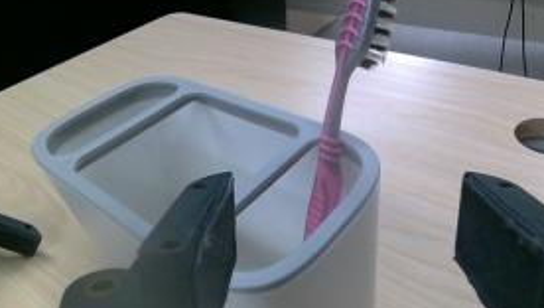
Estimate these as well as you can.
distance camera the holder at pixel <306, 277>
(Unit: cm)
12.2
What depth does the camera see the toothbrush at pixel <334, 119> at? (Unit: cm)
15.5
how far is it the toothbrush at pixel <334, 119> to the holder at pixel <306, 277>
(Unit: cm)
6.0
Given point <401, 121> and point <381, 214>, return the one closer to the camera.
point <381, 214>
